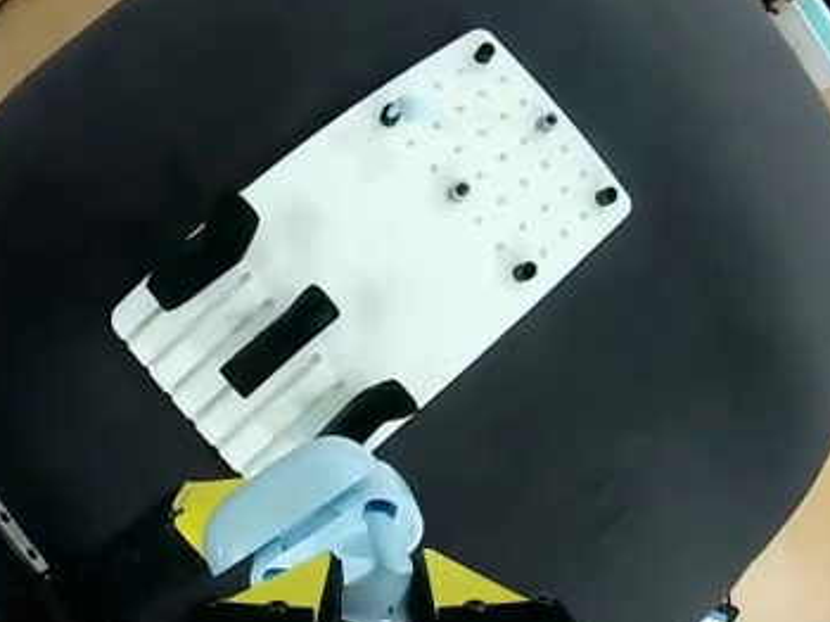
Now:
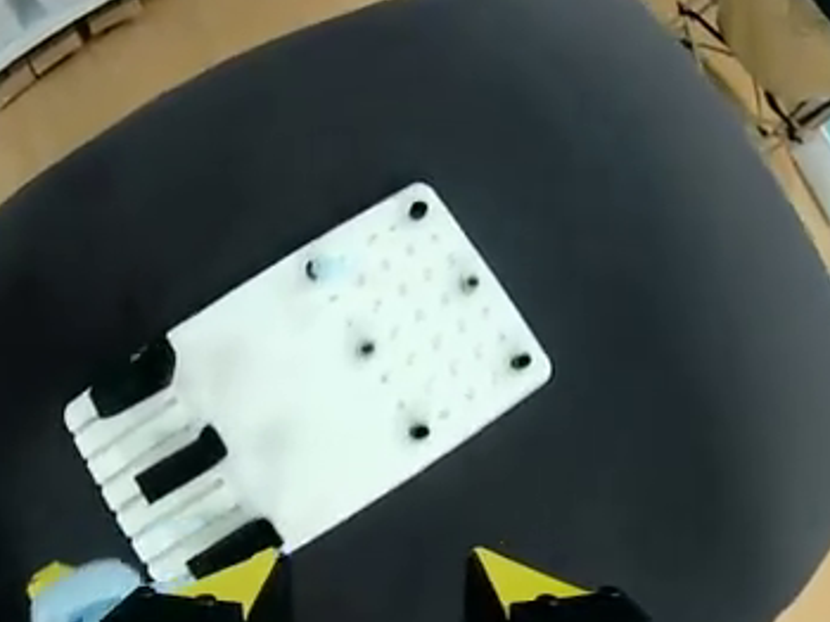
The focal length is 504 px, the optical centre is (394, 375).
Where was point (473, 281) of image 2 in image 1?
[550, 118]
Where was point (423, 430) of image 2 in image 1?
[528, 268]
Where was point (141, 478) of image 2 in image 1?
[225, 369]
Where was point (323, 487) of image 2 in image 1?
[434, 341]
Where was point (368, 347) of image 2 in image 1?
[458, 189]
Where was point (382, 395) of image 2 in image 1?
[480, 237]
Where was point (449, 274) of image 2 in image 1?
[524, 114]
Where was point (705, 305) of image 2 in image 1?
[746, 148]
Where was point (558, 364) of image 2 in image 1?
[636, 199]
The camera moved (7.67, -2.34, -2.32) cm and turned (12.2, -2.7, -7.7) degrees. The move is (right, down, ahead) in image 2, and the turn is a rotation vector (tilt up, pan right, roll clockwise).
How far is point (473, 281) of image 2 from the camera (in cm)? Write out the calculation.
In image 1: (550, 118)
Lens distortion: too large to triangulate
Depth ≈ 32.1 cm
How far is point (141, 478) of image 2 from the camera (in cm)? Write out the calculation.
In image 1: (225, 369)
Lens distortion: too large to triangulate
Depth ≈ 26.9 cm
